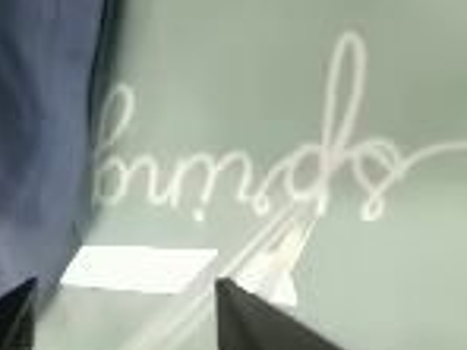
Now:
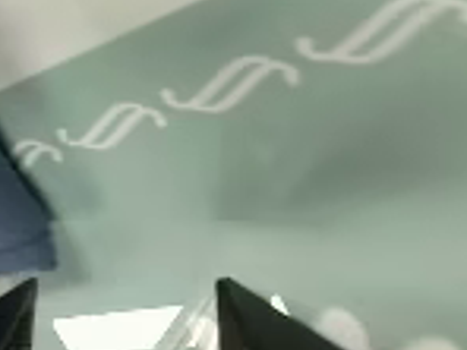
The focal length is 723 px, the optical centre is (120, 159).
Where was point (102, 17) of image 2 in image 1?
out of view
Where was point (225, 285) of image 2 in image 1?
on the gripper
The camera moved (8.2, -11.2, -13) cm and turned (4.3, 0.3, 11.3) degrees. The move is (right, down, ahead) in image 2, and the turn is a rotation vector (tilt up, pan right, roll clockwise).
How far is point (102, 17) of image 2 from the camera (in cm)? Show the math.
Match in image 1: out of view, so can't triangulate
Depth ≈ 18.6 cm
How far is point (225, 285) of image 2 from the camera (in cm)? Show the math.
Match in image 1: it moves with the camera, so can't triangulate
Depth ≈ 18.9 cm
